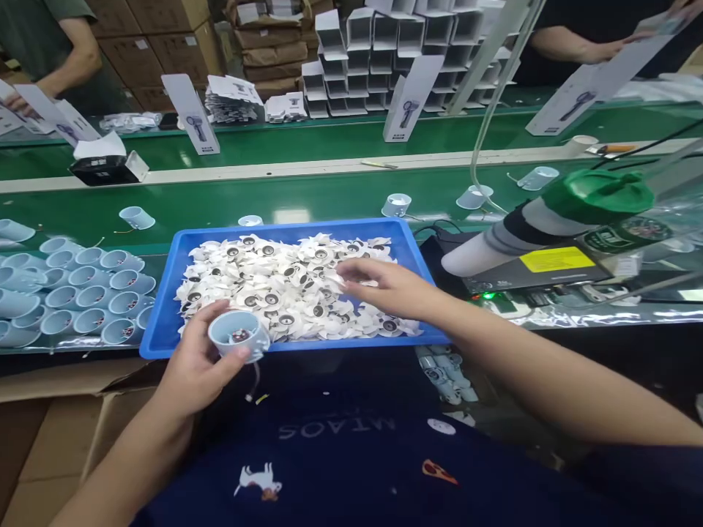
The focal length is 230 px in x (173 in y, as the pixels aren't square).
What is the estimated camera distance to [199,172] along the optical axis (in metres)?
0.633

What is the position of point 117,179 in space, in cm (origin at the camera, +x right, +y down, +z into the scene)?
(-67.3, -32.6, 53.1)

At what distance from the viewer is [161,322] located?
30.1cm

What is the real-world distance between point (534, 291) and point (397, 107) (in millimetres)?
730

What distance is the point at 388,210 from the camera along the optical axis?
0.588 m

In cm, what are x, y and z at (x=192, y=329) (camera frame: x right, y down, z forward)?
(-15.8, 8.8, 20.0)

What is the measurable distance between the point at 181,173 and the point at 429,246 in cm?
74.5

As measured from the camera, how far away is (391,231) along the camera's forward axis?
504 millimetres

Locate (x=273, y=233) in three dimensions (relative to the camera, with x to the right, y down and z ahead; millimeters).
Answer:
(-165, -83, 461)

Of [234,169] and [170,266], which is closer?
[170,266]

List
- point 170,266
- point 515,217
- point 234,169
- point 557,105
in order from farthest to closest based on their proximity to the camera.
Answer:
1. point 557,105
2. point 234,169
3. point 170,266
4. point 515,217

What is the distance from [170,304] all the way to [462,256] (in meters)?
0.460

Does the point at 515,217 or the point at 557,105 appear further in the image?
the point at 557,105

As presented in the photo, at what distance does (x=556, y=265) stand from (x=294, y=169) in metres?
0.666

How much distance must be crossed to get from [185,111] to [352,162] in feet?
1.680

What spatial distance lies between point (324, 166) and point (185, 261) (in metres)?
0.540

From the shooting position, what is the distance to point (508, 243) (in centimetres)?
29.3

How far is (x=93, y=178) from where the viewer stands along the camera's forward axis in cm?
50.8

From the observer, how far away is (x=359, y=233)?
50.0 centimetres

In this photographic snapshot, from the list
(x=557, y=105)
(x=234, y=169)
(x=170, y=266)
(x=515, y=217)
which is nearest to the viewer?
(x=515, y=217)

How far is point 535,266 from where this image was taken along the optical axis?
478mm

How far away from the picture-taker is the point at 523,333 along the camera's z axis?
0.834 feet

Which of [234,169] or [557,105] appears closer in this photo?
[234,169]
